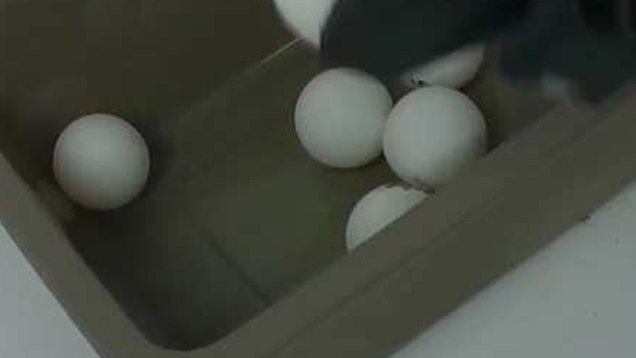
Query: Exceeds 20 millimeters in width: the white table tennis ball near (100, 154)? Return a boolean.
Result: true
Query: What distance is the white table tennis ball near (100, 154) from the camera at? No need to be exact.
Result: 21 inches, roughly.
